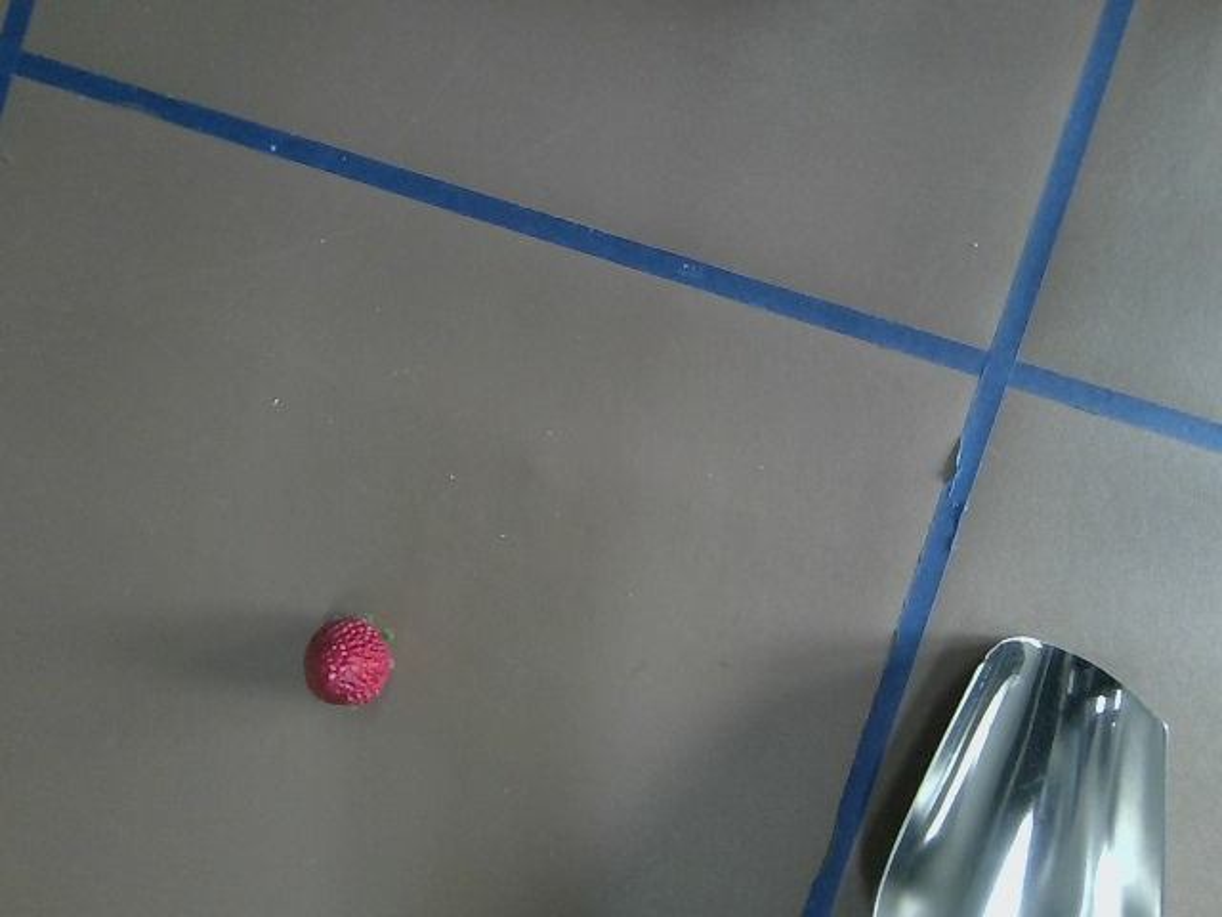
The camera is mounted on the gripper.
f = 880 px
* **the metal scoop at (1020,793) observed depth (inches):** 12.4
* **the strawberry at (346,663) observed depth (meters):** 0.314
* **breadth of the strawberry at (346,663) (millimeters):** 31
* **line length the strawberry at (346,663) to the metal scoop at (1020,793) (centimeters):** 24.5
